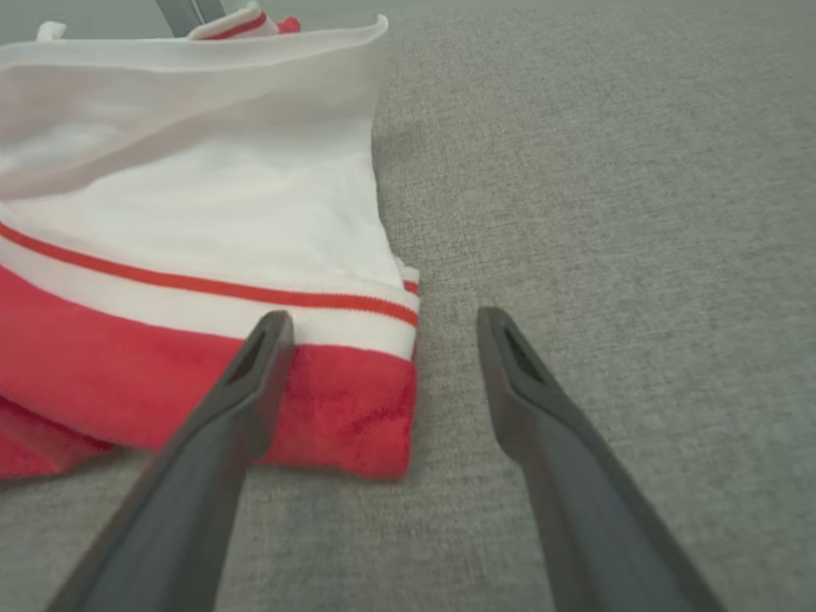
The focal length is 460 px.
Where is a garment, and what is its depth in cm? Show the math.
Pixel: (25, 274)
Edge pixels: (63, 40), (95, 453)
Size in pixels = sqrt((95 - 63)^2 + (453 - 40)^2) = 414 px
Real size: about 11.2 cm
Distance from the camera = focal length * real size / size in pixels = 460 * 11.2 / 414 = 12.4 cm
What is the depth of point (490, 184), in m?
0.153
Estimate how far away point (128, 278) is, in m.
0.131
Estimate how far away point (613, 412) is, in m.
0.101
